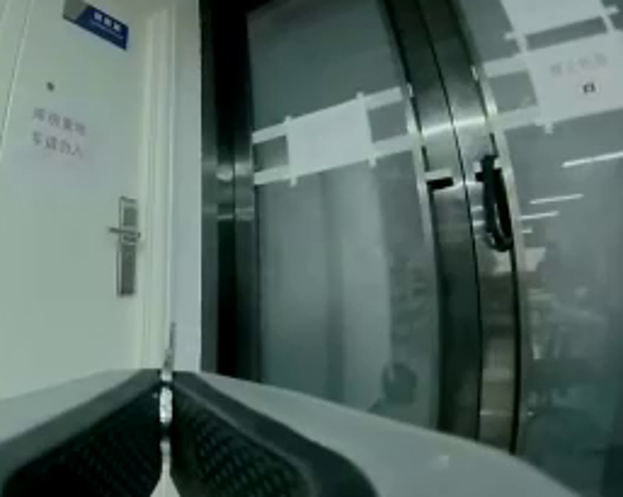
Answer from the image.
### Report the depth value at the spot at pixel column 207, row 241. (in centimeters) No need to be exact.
About 139 cm

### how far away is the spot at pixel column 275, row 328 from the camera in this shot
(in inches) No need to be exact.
About 55 in

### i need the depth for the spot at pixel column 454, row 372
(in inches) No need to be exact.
About 43 in

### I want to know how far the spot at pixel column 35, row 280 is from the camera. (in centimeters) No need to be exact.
About 79 cm

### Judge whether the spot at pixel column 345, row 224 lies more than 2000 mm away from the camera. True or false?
False

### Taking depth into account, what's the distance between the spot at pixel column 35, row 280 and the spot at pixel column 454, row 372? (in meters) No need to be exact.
About 1.20 m

